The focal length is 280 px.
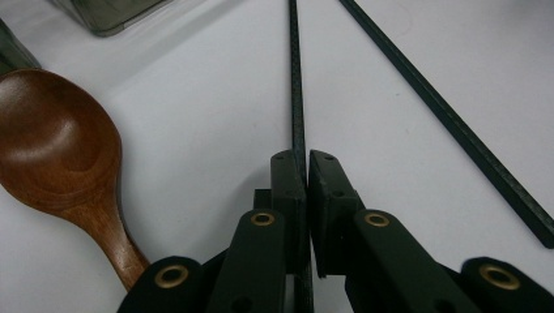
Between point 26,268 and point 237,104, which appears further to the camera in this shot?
point 237,104

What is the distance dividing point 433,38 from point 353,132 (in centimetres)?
8.6

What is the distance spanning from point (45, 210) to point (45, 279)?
0.96 inches

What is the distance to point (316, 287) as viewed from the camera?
0.090m

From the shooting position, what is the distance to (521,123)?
0.449 ft

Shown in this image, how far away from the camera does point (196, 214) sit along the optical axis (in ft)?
0.360

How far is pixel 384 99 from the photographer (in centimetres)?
14.0

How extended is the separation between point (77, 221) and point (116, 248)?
0.058ft

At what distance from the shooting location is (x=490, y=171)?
0.123m

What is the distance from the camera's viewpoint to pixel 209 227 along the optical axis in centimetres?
10.8

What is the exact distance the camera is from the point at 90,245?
0.103m

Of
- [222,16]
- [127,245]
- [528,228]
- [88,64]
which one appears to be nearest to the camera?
[127,245]

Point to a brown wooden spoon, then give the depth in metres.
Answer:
(59, 142), 0.106 metres

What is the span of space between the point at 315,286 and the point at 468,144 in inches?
3.84

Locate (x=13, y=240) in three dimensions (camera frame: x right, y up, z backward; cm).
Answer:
(-9.6, -3.1, -10.2)

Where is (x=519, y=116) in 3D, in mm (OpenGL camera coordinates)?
(120, 20, -139)

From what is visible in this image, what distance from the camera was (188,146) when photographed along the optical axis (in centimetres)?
12.3

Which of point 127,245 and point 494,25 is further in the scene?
point 494,25
